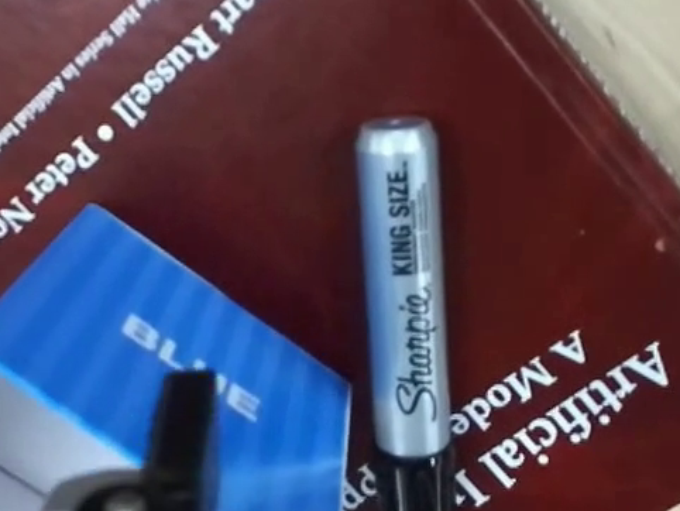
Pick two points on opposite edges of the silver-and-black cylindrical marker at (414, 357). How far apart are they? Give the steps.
Real span ≈ 2.0 cm
Edges: (371, 360), (446, 356)
Span in pixels = sqrt((446 - 371)^2 + (360 - 356)^2) = 75 px
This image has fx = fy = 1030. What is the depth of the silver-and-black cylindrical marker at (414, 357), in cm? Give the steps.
Depth = focal length * real span / span in pixels = 1030 * 2.0 / 75 = 27.5 cm
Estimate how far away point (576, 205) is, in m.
0.272
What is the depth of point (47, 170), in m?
0.282
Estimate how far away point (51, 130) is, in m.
0.278
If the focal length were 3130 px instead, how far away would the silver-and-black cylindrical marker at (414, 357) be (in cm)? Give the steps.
Depth = focal length * real span / span in pixels = 3130 * 2.0 / 75 = 83.5 cm
